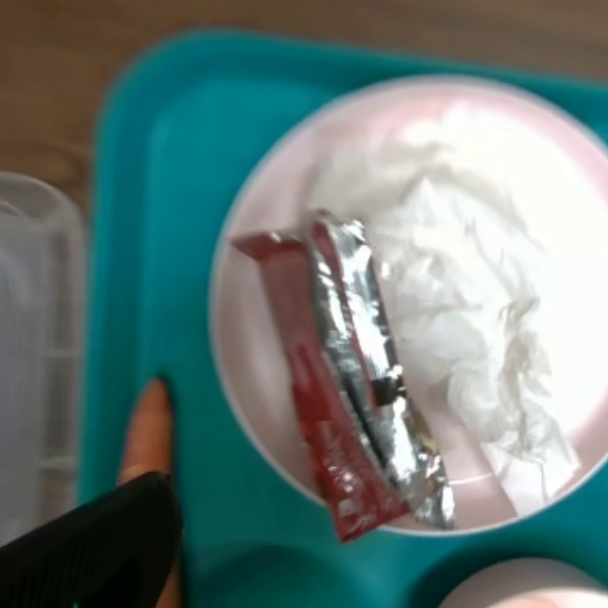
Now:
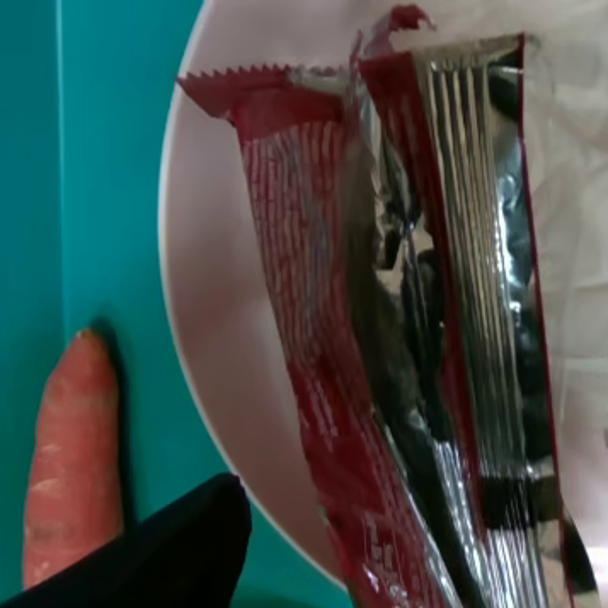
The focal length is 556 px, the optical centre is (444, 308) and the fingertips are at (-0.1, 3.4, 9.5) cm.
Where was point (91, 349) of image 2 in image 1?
[158, 391]
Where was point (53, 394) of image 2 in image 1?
[138, 413]
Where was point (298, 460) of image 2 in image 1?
[290, 419]
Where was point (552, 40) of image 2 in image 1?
[377, 214]
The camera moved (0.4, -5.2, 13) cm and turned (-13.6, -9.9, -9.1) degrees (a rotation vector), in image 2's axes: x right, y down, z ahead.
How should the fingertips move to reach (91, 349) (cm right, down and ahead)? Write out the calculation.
In image 1: (158, 391)
Lens distortion: small
Without the rotation = (158, 391) rotated by (13.6, 9.9, 9.1) degrees = (272, 221)
Shift in x = 272 - 91 = 181 px
Pixels from centre = 272 - 444 = -172 px
Depth = (focal length * move right - pixels from centre * move ahead) / shift = (556 * 0.4 - (-172) * 13) / 181 = (222.4 - (-2236)) / 181 = 2458.4 / 181 = 13.6 cm
Right of the camera = (x - centre x) * depth / focal length = (91 - 444) * 13.6 / 556 = -8.6 cm
Down from the camera = (y - centre y) * depth / focal length = (349 - 308) * 13.6 / 556 = 1.0 cm
From the fingertips = (right, down, depth) - fingertips = (-8.6, 1.0, 13.6) - (-0.1, 3.4, 9.5) = (-8.5, -2.4, 4.1) cm
Between the fingers? no
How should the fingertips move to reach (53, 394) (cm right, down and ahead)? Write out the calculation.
In image 1: (138, 413)
Lens distortion: small
Without the rotation = (138, 413) rotated by (13.6, 9.9, 9.1) degrees = (253, 239)
Shift in x = 253 - 53 = 200 px
Pixels from centre = 253 - 444 = -191 px
Depth = (focal length * move right - pixels from centre * move ahead) / shift = (556 * 0.4 - (-191) * 13) / 200 = (222.4 - (-2483)) / 200 = 2705.4 / 200 = 13.5 cm
Right of the camera = (x - centre x) * depth / focal length = (53 - 444) * 13.5 / 556 = -9.5 cm
Down from the camera = (y - centre y) * depth / focal length = (394 - 308) * 13.5 / 556 = 2.1 cm
From the fingertips = (right, down, depth) - fingertips = (-9.5, 2.1, 13.5) - (-0.1, 3.4, 9.5) = (-9.4, -1.3, 4.0) cm
Between the fingers? no
